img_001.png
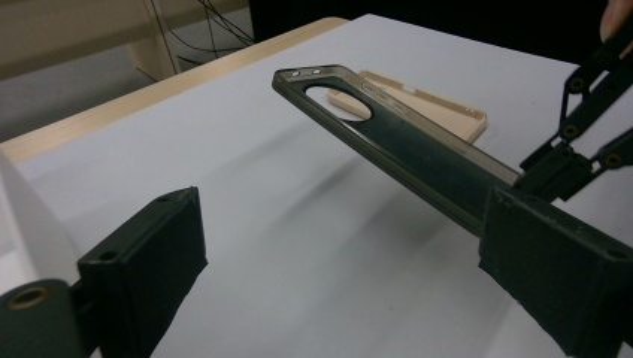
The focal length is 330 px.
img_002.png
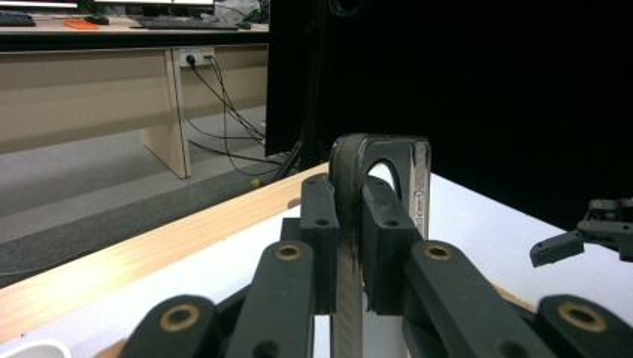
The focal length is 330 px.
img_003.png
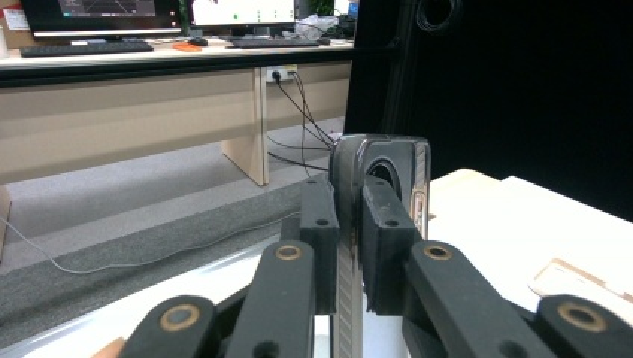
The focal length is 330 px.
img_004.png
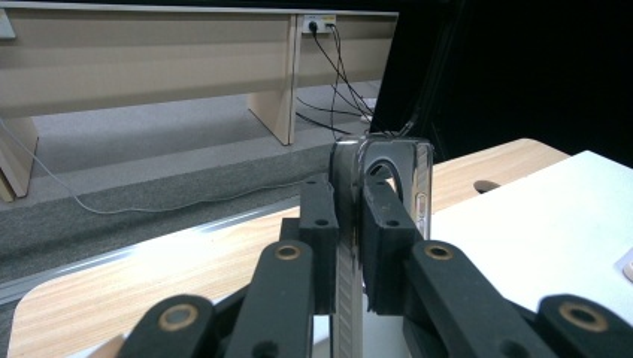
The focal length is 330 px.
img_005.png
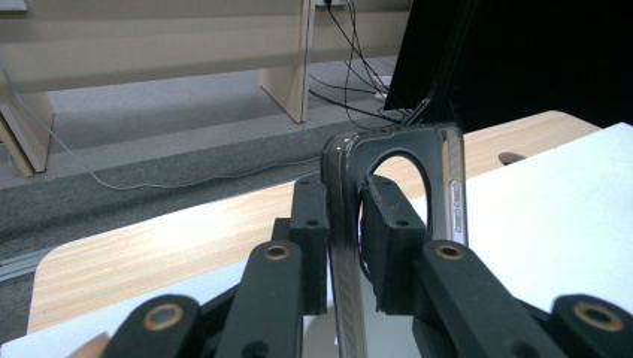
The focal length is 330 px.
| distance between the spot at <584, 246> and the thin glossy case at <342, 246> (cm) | 33 |
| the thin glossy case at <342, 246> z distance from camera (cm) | 10 |
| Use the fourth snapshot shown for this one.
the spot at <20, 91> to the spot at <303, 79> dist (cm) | 111 |
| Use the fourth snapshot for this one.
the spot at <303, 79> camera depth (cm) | 161 |
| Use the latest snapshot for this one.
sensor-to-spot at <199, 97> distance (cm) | 195 |
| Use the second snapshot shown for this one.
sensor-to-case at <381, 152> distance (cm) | 12 |
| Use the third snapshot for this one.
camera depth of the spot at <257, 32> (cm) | 179 |
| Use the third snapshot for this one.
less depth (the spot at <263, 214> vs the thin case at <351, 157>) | thin case at <351, 157> |
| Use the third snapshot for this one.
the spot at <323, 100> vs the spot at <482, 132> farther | spot at <323, 100> |
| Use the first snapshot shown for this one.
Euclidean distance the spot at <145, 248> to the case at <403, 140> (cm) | 18 |
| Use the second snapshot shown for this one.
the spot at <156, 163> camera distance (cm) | 186 |
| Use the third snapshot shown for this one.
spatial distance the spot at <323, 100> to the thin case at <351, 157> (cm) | 174 |
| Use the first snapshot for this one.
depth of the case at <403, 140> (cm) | 21 |
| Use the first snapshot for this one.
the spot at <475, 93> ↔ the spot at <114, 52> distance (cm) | 247 |
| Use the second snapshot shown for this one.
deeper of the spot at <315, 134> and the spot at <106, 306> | spot at <315, 134> |
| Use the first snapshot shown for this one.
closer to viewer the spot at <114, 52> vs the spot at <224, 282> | spot at <224, 282> |
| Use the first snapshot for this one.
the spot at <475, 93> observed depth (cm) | 40 |
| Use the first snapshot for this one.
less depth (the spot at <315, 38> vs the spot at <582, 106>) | spot at <582, 106> |
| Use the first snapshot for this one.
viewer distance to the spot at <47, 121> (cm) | 161 |
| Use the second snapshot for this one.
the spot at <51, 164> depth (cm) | 176 |
